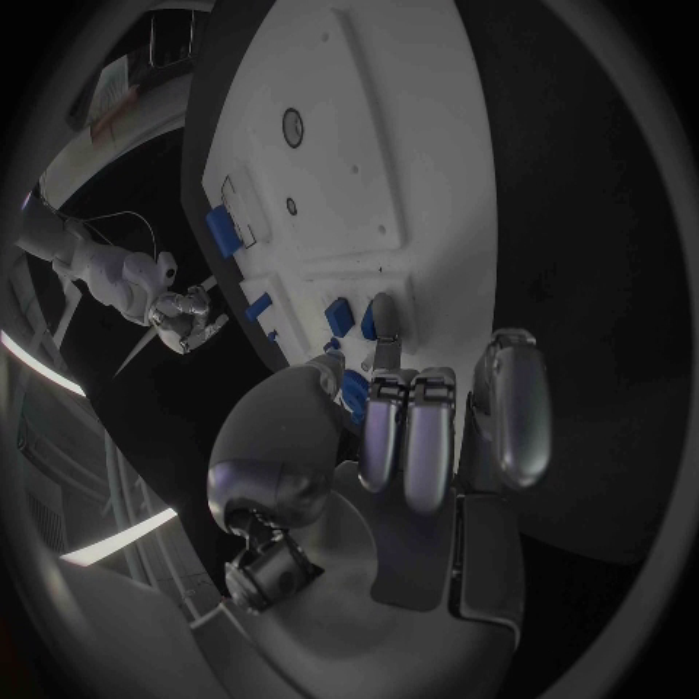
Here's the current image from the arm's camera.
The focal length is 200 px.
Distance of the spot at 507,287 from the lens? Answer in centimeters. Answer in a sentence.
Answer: The distance between the lens and the spot at 507,287 is 8.4 centimeters.
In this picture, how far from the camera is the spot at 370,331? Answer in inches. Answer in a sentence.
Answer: From where the picture was taken, the spot at 370,331 is about 5.4 inches away.
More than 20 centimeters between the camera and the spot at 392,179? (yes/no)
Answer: No
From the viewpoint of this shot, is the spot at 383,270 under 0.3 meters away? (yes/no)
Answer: Yes
